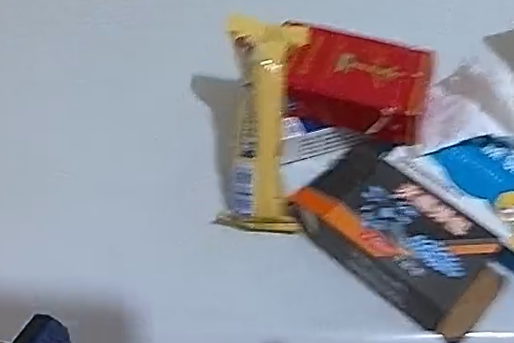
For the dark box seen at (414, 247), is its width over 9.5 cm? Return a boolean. False
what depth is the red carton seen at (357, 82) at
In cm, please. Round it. 29
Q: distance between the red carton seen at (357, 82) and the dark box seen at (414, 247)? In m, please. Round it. 0.09
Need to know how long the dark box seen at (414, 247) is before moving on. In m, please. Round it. 0.10
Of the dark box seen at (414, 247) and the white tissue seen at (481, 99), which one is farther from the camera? white tissue
